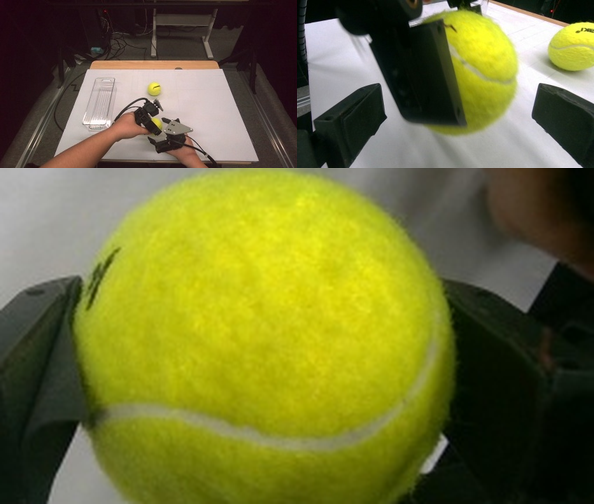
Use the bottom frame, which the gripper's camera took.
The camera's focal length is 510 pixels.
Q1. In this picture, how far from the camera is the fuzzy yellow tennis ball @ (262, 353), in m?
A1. 0.063 m or so.

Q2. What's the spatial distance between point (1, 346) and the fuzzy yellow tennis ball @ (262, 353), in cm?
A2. Straight line: 4.0 cm.

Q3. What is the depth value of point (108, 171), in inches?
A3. It's 6.2 in away.

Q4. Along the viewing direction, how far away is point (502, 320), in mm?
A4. Point (502, 320) sits about 87 mm away.

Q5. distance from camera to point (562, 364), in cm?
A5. Somewhere near 7.6 cm.

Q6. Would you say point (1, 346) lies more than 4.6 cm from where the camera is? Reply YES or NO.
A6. YES

